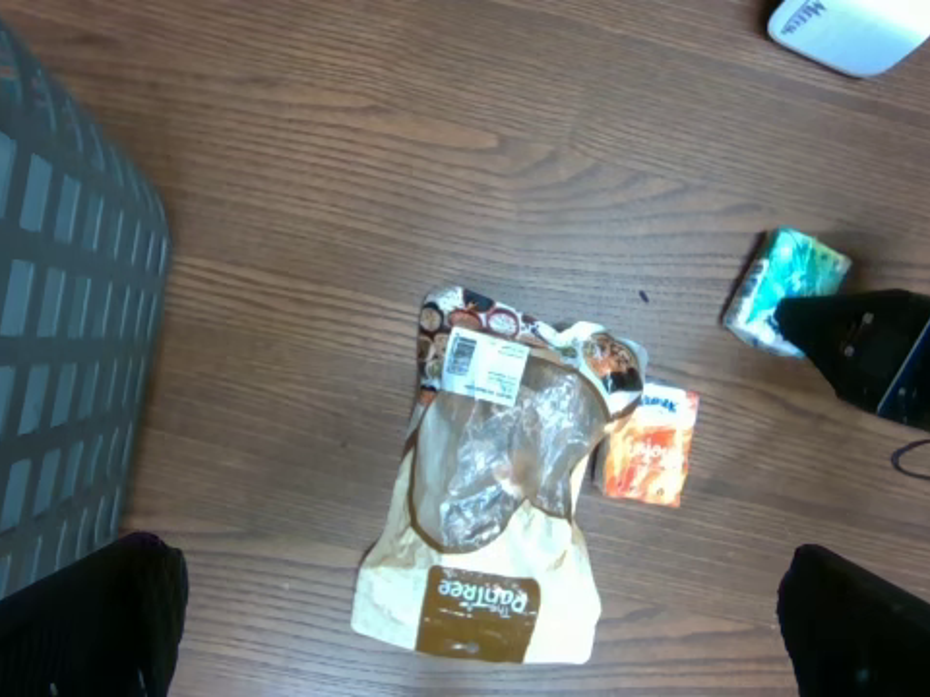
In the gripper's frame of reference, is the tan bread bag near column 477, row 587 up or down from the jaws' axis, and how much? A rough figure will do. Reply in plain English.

The up/down move of the end effector in its own frame that lines it up with the tan bread bag near column 477, row 587 is 9 inches down.

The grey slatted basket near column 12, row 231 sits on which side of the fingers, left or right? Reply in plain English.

Compared with the jaws, the grey slatted basket is off to the left.

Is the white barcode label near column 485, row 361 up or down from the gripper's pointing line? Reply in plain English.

In the gripper frame, pointing straight at the white barcode label near column 485, row 361 requires the gripper to move down.

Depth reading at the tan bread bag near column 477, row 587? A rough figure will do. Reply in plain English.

The z-distance from the camera to the tan bread bag is 15 inches.

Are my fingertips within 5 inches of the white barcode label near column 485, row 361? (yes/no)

No.

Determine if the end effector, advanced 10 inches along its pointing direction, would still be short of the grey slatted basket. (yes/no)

No.

